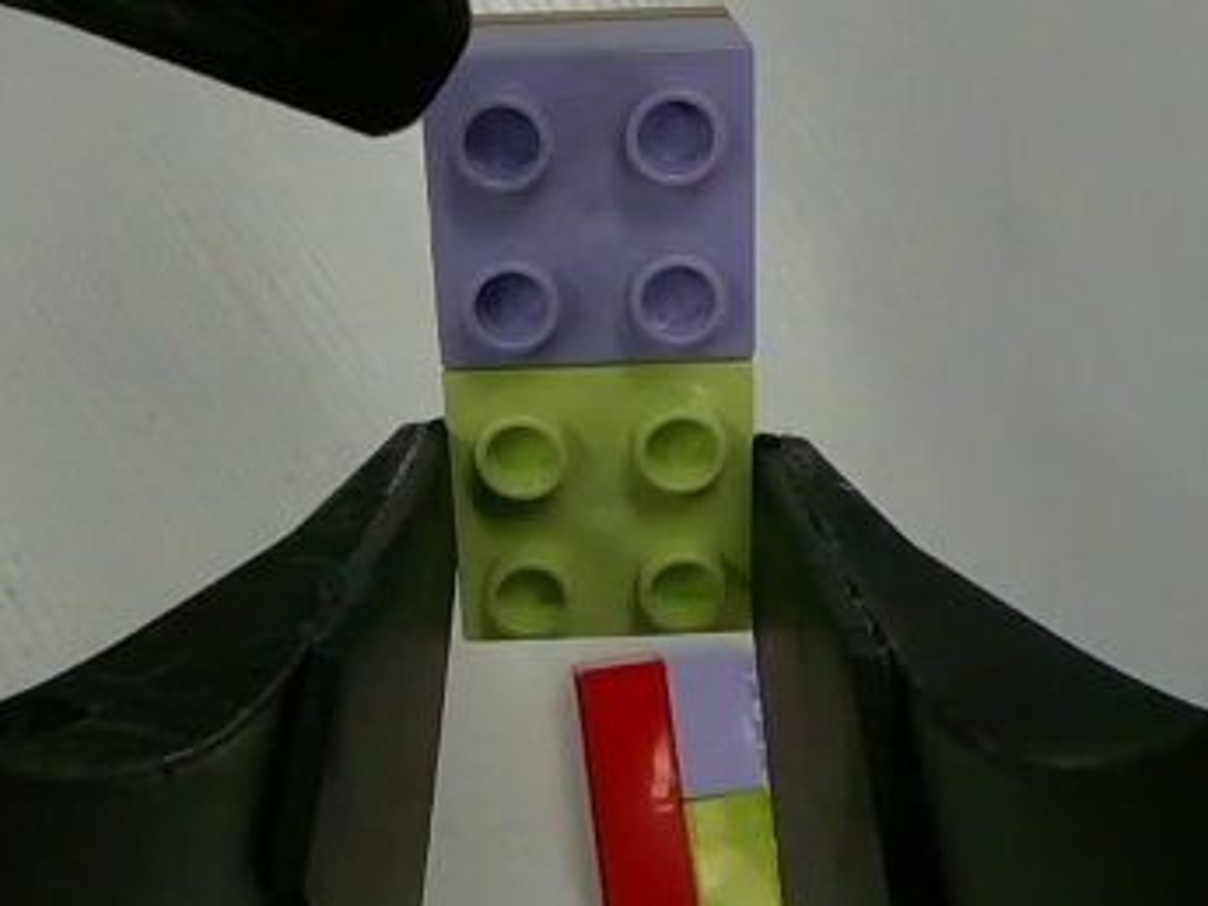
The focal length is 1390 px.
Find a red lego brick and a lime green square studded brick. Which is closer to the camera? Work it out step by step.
Red lego brick: pixel (649, 883), depth: about 30.5 cm
Lime green square studded brick: pixel (600, 473), depth: about 13.8 cm
Compare the depths: 13.8 < 30.5
Answer: lime green square studded brick
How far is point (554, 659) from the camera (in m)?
0.34
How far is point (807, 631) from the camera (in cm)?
9.9
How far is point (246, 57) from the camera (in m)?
0.10
